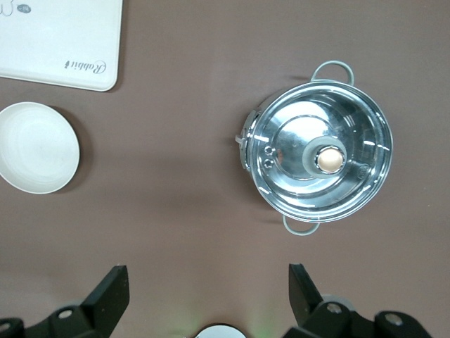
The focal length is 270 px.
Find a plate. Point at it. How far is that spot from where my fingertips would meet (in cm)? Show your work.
Where the fingertips would meet: at (208, 269), depth ≈ 16.4 cm
Plate: at (39, 148), depth ≈ 60.2 cm
Forward = object depth − fingertip depth = 60.2 − 16.4 = 43.8 cm
Right of the fingertips ≈ -40.7 cm
Down from the fingertips ≈ -10.9 cm
Distance = √(forward² + right² + down²) = √(43.8² + (-40.7)² + (-10.9)²) = 60.8 cm
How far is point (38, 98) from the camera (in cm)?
58.5
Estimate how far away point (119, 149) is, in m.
0.600
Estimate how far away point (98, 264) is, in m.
0.654
